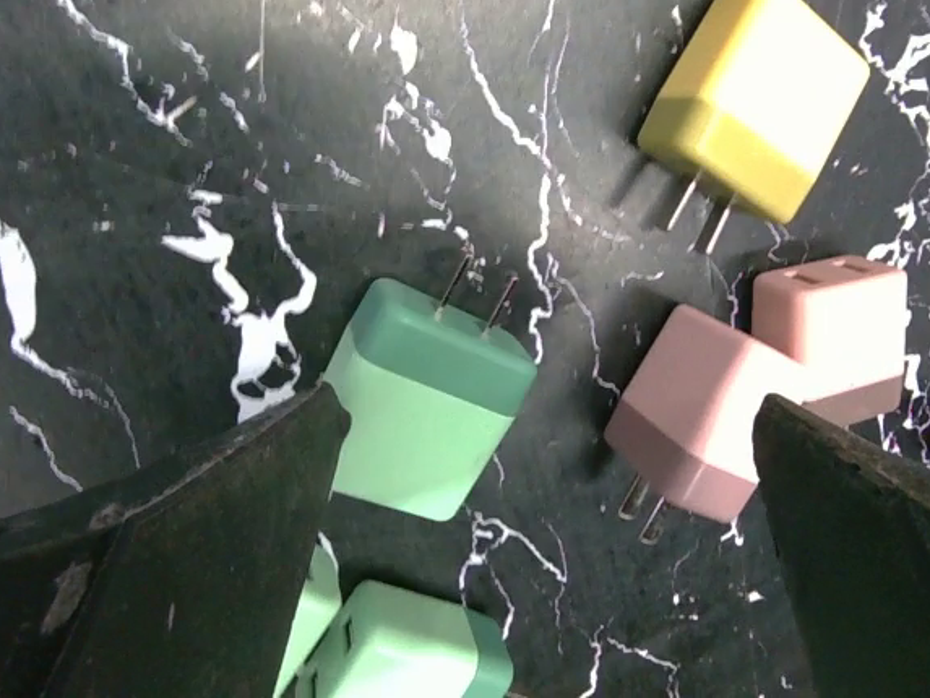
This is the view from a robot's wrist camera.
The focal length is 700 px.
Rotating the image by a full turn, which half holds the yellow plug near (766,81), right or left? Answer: Right
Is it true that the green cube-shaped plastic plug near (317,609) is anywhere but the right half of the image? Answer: Yes
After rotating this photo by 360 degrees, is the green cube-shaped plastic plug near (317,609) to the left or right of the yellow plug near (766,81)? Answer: Left
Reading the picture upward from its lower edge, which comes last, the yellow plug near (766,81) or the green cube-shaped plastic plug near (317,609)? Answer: The yellow plug
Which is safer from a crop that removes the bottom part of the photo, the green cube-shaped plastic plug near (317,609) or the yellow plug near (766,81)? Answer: The yellow plug
